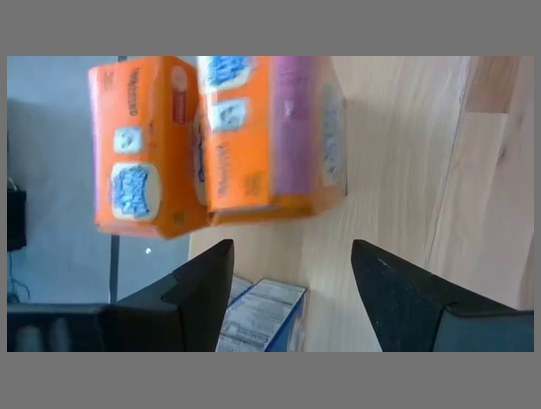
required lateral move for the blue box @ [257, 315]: left
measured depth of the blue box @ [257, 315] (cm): 17
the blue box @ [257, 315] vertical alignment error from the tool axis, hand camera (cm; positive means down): +7
